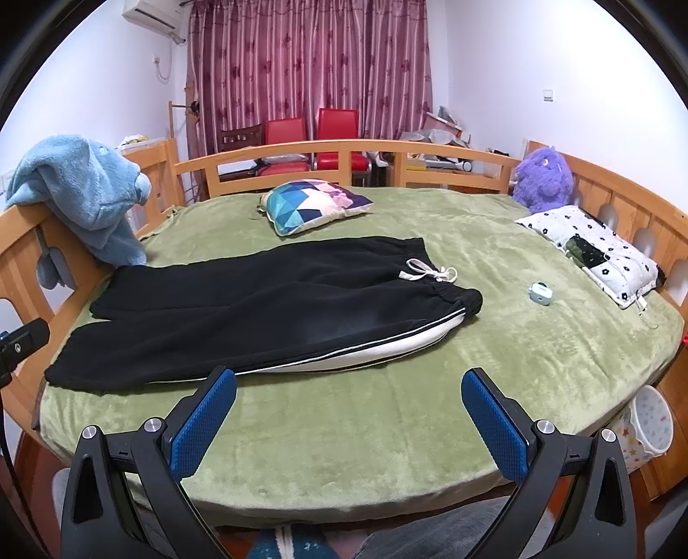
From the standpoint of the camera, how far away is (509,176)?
1.231 metres

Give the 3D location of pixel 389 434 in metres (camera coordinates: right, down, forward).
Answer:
(0.053, 0.184, 0.309)

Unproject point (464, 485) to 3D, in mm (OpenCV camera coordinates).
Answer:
(148, 248, 251)

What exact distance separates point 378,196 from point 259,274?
0.723 m

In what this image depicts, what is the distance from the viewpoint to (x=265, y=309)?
465 millimetres

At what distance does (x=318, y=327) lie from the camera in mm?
445

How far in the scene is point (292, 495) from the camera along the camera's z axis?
0.790 feet

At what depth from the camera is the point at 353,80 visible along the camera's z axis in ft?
6.122

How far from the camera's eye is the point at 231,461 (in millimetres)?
265

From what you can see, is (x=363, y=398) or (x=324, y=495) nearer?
(x=324, y=495)

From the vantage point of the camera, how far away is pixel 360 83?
1.893 metres

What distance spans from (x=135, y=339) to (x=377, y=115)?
8.462ft

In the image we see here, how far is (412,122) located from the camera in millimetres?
2196

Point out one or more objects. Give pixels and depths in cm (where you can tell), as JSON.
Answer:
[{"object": "floral pillow", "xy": [598, 254]}, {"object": "purple plush", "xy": [544, 179], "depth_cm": 96.4}, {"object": "small teal case", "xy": [541, 293], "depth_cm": 51.9}]

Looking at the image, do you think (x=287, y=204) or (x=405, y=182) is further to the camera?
(x=405, y=182)

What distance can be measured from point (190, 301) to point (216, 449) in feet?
1.213

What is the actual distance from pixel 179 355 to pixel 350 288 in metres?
0.363
